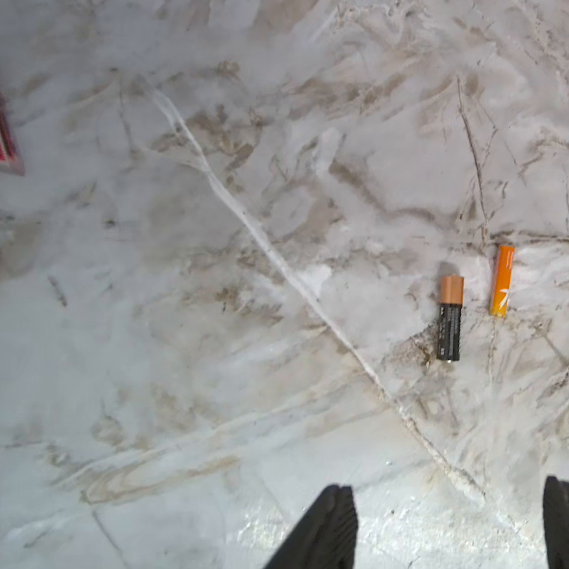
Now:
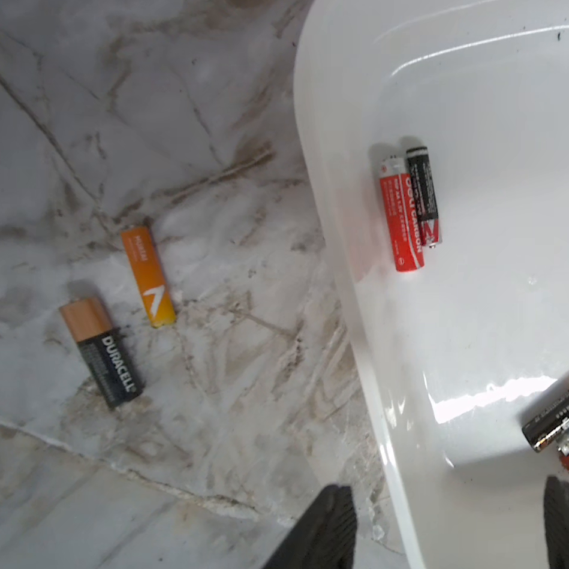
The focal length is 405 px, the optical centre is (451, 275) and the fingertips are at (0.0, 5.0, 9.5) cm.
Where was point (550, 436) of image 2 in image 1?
out of view
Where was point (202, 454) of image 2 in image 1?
[468, 429]
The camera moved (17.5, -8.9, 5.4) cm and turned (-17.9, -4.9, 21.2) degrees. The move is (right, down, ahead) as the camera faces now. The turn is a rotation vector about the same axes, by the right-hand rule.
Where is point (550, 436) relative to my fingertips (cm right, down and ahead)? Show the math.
Same point in image 1: out of view, so can't triangulate
Depth by eye: about 21.2 cm
Right of the camera: about 5.2 cm
Down from the camera: about 7.9 cm
Offset = (right, down, depth) - fingertips = (5.2, 7.9, 21.2) - (0.0, 5.0, 9.5) = (5.2, 2.9, 11.7) cm
Between the fingers? no
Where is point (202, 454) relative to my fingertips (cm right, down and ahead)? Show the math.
Same point in image 1: (468, 429)
Lens distortion: small
Corrected for the turn = (468, 429) rotated by (17.9, 4.9, -21.2) degrees = (530, 278)
Shift in x = 530 - 202 = 328 px
Pixels from centre = 530 - 451 = 79 px
Depth = (focal length * move right - pixels from centre * move ahead) / shift = (405 * 17.5 - 79 * 5.4) / 328 = (7087.5 - 426.6) / 328 = 6660.9 / 328 = 20.3 cm
Right of the camera: about -12.5 cm
Down from the camera: about 8.4 cm
Offset = (right, down, depth) - fingertips = (-12.5, 8.4, 20.3) - (0.0, 5.0, 9.5) = (-12.5, 3.4, 10.8) cm
Between the fingers? no
